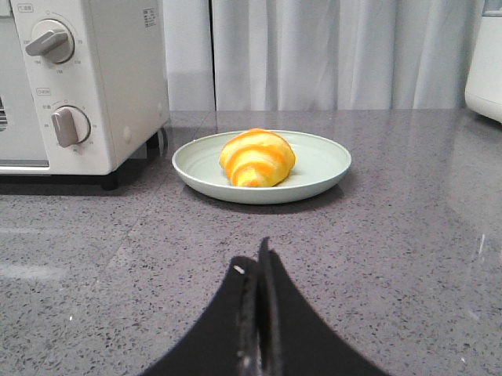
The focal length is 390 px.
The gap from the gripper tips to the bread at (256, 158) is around 10.9 in.
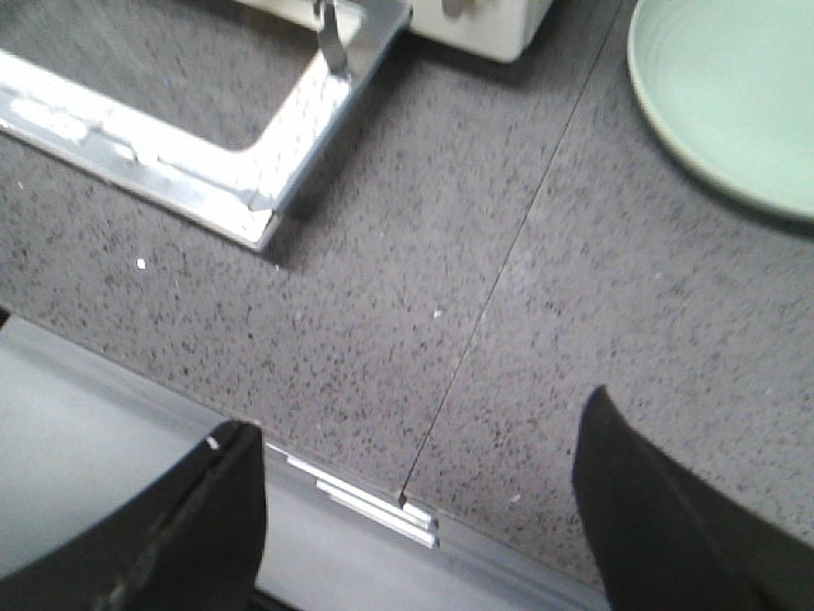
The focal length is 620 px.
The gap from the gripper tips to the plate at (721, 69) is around 13.6 in.
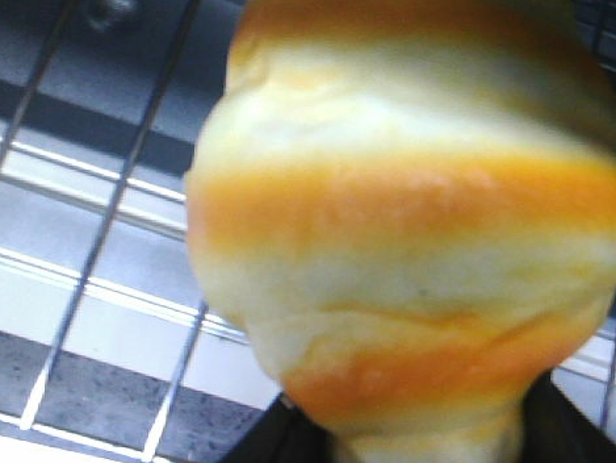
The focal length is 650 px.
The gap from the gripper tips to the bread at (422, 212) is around 2.0 in.
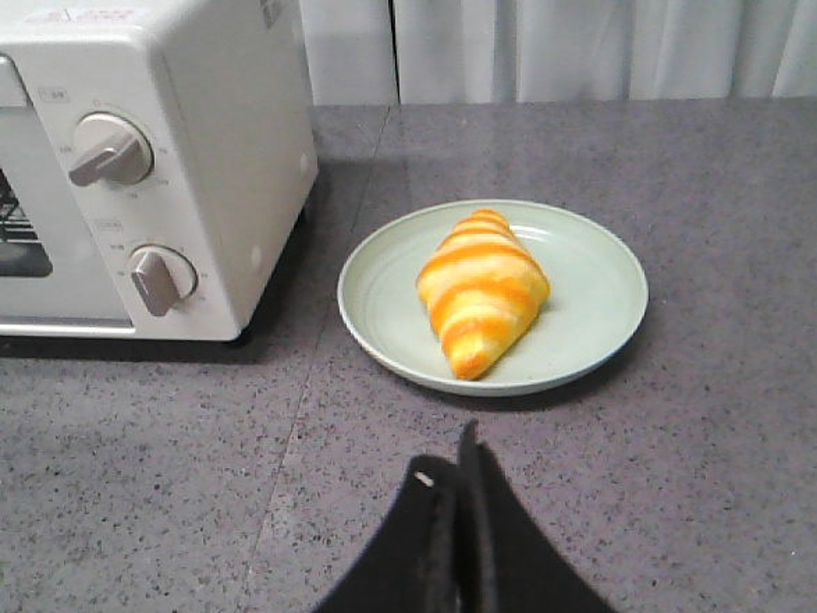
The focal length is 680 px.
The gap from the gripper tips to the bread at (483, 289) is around 11.7 in.
